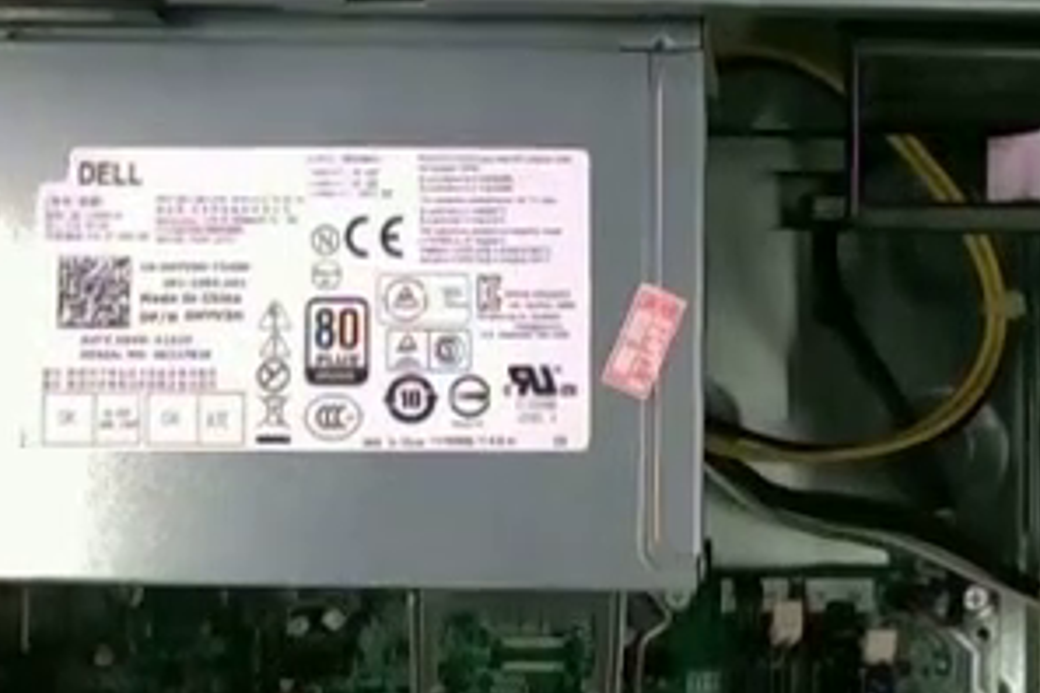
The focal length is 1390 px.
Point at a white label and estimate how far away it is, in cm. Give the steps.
Position in the image: (243, 295)
Edge pixels: (47, 299), (586, 299)
Size in the image = 586 - 47 = 539 px
Real size ≈ 7.5 cm
Depth = focal length * real size / size in the image = 1390 * 7.5 / 539 = 19.3 cm
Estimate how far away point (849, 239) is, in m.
0.35
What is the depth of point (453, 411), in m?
0.19
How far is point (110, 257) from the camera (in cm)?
19.4
